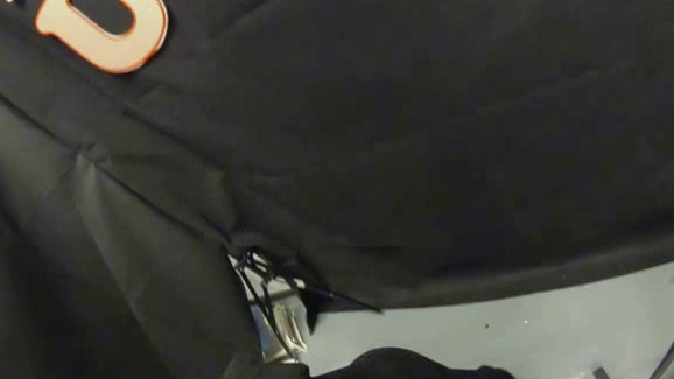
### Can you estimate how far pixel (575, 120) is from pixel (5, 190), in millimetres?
Approx. 1322 millimeters.

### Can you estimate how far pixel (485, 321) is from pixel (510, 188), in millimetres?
Approx. 502 millimeters.

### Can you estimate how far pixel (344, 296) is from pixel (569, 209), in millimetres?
Approx. 761 millimeters.

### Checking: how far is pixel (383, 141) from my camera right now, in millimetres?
Approx. 736 millimeters.

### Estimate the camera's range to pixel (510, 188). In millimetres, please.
Approx. 762 millimeters.

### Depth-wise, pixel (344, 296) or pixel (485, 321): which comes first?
Pixel (485, 321).

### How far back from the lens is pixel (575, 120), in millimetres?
Approx. 611 millimeters.

